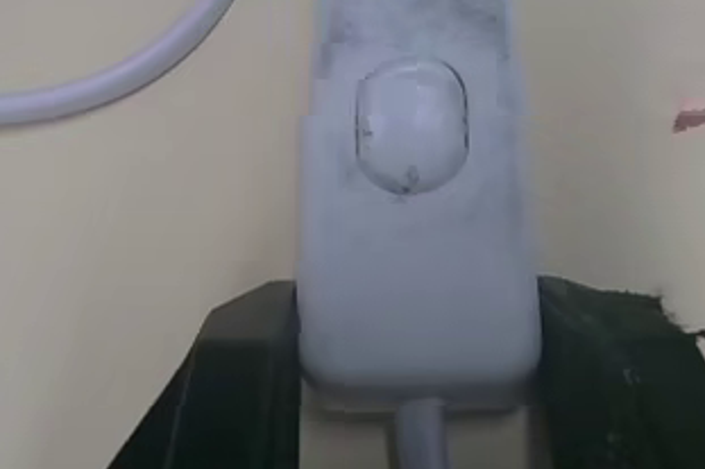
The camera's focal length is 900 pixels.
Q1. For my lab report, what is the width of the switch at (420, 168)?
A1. 1.3 cm.

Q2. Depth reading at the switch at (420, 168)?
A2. 10.0 cm.

